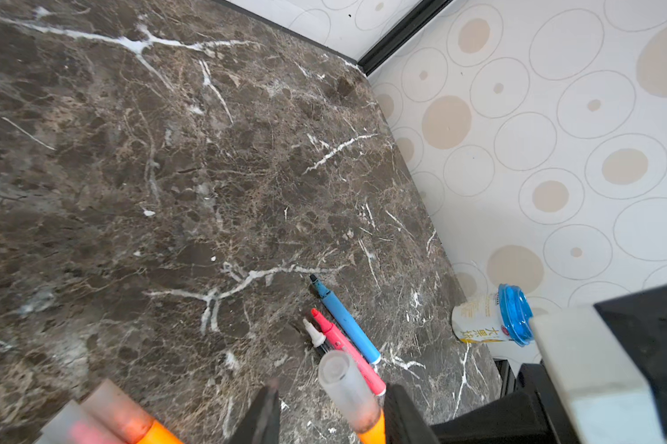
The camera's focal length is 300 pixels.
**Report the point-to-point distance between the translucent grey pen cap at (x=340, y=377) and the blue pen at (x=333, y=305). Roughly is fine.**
about 0.20 m

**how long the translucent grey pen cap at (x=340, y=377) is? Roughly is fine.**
about 0.04 m

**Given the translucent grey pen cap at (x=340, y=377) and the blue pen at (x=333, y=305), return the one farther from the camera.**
the blue pen

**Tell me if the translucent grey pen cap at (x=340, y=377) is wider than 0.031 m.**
no

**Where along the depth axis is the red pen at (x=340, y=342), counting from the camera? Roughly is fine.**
about 0.30 m

